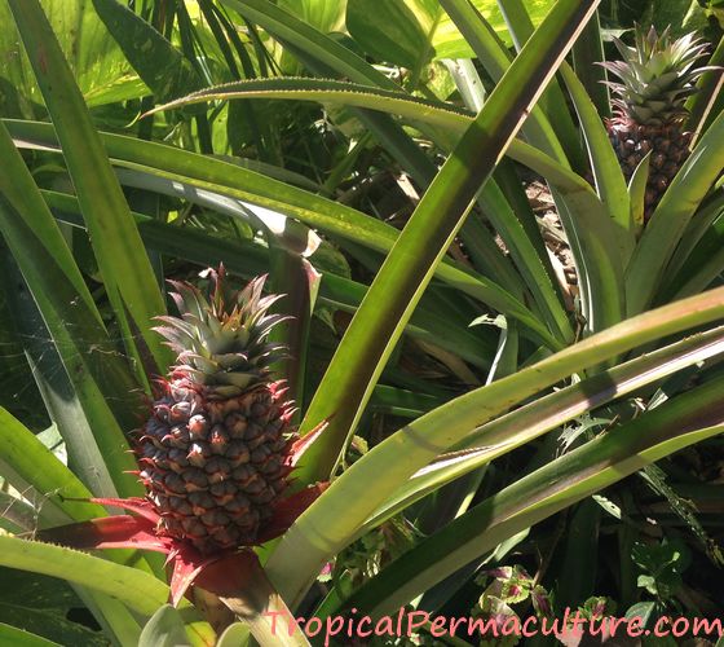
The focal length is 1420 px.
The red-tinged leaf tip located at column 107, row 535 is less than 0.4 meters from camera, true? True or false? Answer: False
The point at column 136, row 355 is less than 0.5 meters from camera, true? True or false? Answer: False
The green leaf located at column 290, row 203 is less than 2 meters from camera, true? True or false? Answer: True
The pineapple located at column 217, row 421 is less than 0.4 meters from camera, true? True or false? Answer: False
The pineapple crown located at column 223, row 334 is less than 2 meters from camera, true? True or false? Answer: True
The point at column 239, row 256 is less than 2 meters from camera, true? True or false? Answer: True
